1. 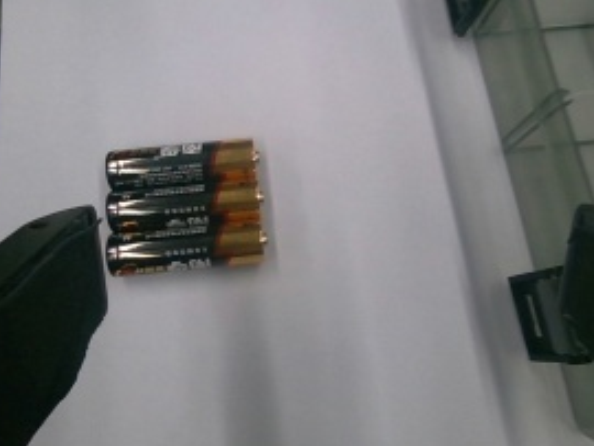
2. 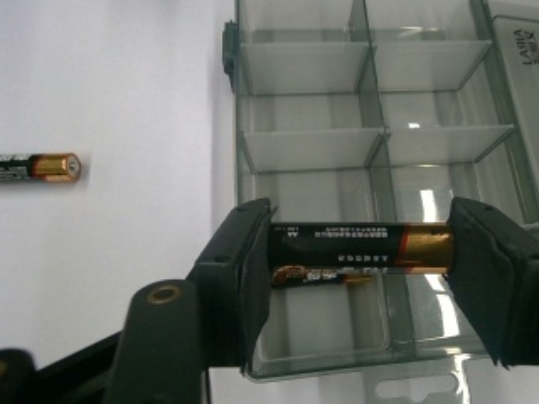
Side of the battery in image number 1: left.
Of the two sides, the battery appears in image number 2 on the right.
